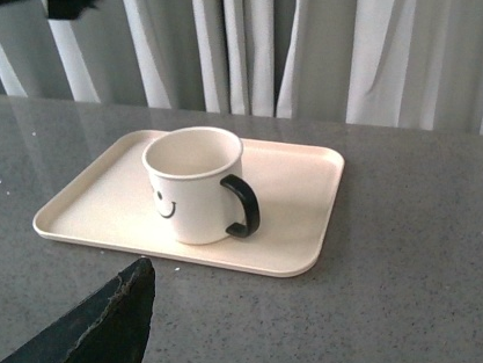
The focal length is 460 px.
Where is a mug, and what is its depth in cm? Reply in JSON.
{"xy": [204, 198], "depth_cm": 41.7}
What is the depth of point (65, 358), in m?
0.068
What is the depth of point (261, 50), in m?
0.643
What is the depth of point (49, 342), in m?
0.071
